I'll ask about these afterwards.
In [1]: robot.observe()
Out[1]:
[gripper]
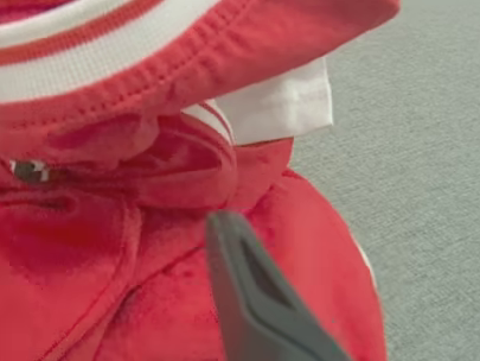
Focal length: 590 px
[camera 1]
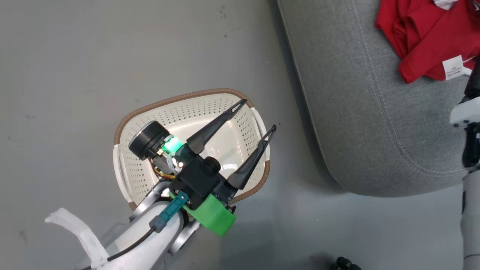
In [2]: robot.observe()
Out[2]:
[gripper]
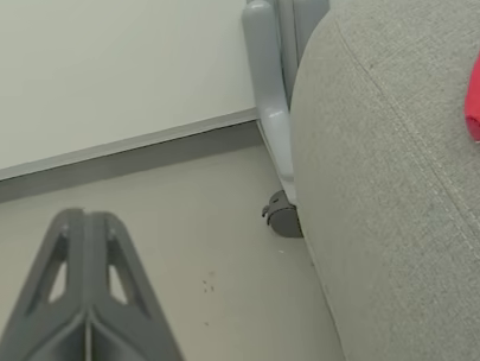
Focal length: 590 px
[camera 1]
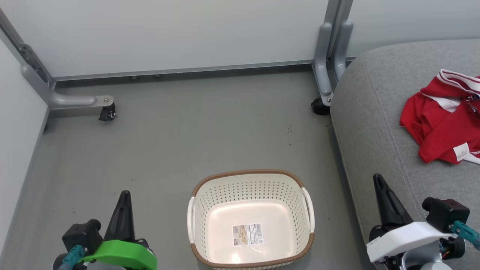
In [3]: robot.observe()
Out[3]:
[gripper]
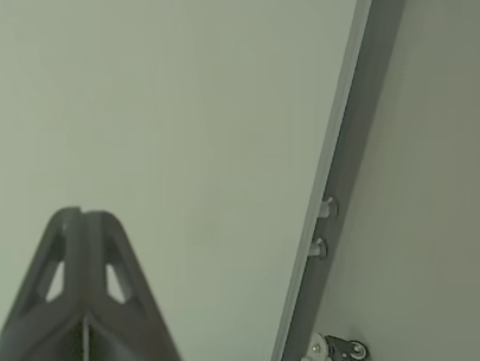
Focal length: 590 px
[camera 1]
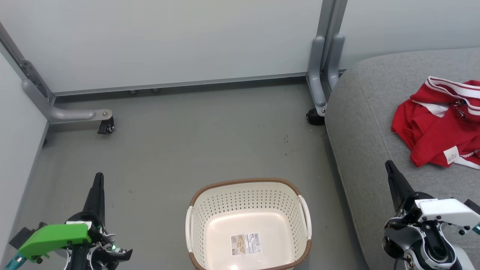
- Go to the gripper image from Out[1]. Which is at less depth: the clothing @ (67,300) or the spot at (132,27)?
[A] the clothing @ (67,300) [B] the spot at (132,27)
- [B]
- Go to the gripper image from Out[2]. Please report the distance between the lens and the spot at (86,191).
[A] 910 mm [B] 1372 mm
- [A]
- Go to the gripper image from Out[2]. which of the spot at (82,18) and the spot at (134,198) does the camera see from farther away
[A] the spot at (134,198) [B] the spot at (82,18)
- [A]
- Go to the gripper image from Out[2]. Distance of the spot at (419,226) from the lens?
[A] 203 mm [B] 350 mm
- [B]
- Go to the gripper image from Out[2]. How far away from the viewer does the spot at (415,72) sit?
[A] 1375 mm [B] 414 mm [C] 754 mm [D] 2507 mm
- [B]
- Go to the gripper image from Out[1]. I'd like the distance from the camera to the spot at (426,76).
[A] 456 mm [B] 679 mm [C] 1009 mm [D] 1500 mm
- [A]
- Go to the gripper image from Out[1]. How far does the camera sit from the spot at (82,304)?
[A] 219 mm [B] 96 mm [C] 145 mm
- [C]
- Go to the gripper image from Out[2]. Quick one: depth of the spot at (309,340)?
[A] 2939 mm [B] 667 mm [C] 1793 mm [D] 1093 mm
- [B]
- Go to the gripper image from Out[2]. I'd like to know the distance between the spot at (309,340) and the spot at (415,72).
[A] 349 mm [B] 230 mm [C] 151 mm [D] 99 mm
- [A]
